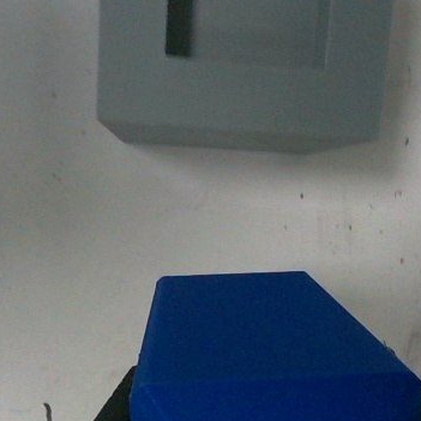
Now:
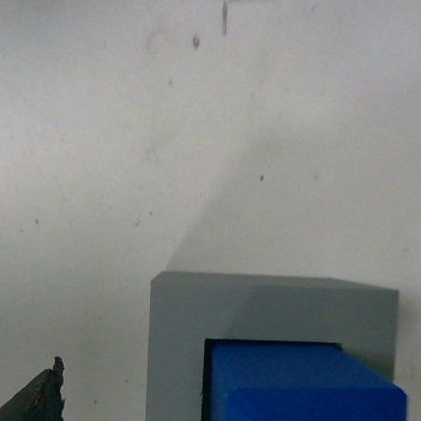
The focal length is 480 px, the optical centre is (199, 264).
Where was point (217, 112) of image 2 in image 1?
out of view
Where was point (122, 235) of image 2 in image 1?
out of view
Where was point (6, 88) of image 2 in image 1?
out of view
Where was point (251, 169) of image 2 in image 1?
out of view
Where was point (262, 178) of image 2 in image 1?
out of view
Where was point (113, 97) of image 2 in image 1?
out of view
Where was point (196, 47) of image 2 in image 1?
out of view
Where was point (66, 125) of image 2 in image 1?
out of view
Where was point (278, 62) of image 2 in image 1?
out of view
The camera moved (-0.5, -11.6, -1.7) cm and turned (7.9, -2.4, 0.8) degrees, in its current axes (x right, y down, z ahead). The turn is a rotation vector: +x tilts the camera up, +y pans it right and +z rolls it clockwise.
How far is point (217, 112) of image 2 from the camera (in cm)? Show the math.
Same point in image 1: out of view, so can't triangulate
Depth ≈ 24.1 cm
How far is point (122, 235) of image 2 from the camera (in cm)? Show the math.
Same point in image 1: out of view, so can't triangulate
Depth ≈ 24.2 cm
